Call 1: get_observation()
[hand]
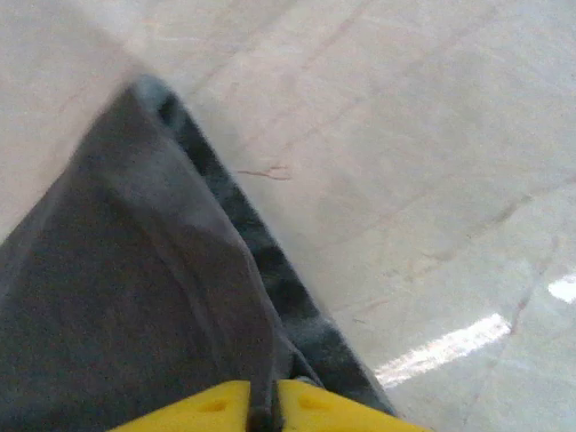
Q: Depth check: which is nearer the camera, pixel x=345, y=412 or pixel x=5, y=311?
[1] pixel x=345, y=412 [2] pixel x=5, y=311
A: [1] pixel x=345, y=412
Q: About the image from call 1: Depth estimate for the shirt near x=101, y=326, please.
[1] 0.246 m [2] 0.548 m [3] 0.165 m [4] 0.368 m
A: [3] 0.165 m
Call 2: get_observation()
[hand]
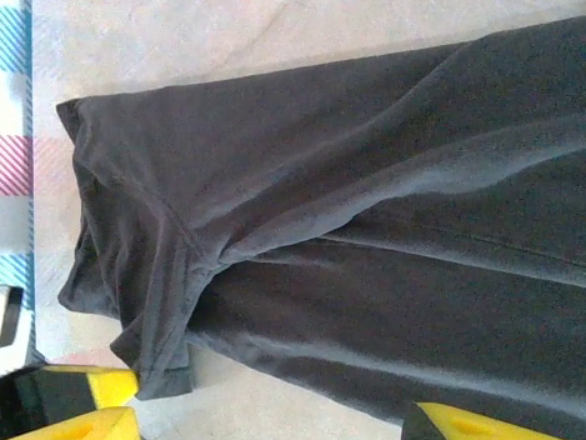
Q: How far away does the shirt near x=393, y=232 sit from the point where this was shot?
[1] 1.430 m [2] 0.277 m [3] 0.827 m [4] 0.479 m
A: [2] 0.277 m
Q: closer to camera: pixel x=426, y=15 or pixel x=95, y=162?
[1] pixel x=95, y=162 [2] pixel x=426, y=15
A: [2] pixel x=426, y=15
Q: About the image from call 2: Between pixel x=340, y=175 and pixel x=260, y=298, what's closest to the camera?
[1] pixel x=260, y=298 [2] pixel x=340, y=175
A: [2] pixel x=340, y=175
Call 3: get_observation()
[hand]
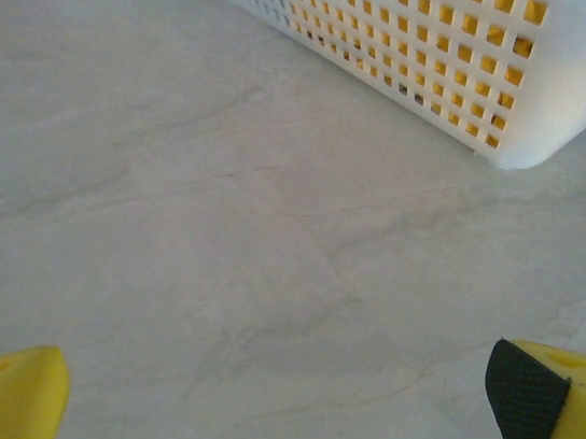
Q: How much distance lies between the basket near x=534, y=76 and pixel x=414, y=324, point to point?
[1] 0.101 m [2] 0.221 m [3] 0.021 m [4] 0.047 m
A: [1] 0.101 m
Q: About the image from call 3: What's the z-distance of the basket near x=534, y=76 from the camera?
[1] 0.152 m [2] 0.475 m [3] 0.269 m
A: [1] 0.152 m
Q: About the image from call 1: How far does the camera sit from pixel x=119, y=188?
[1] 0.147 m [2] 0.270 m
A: [1] 0.147 m
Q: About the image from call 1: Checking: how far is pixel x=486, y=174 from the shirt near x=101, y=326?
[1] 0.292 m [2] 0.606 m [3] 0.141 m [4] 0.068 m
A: [3] 0.141 m
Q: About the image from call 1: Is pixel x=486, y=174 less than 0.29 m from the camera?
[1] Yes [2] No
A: [1] Yes
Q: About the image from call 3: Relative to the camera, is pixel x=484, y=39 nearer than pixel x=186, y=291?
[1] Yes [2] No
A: [1] Yes
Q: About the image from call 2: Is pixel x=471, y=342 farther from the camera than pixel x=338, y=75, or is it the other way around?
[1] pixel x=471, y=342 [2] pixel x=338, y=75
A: [2] pixel x=338, y=75
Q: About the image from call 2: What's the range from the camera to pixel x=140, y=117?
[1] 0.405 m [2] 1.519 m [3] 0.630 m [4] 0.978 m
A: [1] 0.405 m
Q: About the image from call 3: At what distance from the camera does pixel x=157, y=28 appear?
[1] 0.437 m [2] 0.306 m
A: [2] 0.306 m
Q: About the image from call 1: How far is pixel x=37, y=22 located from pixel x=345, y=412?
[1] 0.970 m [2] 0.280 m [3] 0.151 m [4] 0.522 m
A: [3] 0.151 m
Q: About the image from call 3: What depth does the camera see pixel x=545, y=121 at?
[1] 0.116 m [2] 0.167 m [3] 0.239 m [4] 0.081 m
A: [2] 0.167 m
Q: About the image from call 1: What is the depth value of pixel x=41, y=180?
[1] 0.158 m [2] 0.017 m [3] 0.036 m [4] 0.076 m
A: [1] 0.158 m
